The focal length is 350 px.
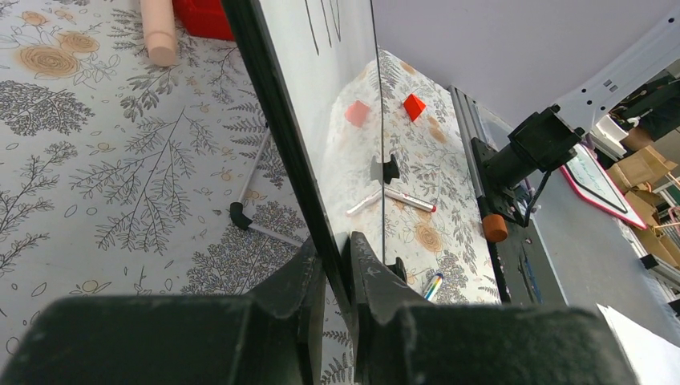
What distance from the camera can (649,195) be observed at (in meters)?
3.10

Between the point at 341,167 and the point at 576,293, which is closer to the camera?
the point at 341,167

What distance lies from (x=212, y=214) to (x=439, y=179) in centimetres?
35.1

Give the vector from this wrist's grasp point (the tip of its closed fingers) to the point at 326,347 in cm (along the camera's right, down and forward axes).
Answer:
(-0.9, 9.9, 11.7)

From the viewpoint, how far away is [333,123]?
126mm

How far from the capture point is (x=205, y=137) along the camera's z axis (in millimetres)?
332

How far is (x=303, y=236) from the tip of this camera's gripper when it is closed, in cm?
17.7

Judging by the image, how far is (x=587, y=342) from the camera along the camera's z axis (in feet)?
0.10

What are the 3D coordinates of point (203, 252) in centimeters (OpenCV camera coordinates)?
(-10.5, 4.3, 26.2)

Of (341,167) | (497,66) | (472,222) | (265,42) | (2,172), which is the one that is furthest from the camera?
(497,66)

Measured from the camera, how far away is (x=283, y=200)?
1.099ft

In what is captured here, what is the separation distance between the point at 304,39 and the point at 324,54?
0.080 feet

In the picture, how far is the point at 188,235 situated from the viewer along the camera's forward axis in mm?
263

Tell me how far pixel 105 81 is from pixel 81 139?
0.252 feet

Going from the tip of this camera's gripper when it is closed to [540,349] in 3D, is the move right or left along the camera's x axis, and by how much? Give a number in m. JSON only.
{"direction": "right", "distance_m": 0.020}

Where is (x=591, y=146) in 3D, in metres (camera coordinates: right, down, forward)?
(0.979, -0.195, 1.337)

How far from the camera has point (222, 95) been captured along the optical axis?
1.249 feet

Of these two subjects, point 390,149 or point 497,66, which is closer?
point 390,149

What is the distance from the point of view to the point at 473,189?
0.56 metres

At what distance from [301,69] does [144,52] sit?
0.35m

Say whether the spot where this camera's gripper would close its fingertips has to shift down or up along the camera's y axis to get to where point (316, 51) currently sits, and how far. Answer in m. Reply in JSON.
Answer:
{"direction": "up", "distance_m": 0.064}

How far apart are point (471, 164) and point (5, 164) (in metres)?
0.60

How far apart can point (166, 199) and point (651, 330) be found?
772 millimetres

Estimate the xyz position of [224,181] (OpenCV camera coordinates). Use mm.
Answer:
(-106, -13, 311)

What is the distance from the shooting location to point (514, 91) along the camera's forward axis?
0.83 metres

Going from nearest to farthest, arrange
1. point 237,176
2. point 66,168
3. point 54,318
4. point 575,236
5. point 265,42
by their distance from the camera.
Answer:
point 54,318
point 265,42
point 66,168
point 237,176
point 575,236

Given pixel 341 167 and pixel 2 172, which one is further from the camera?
pixel 2 172
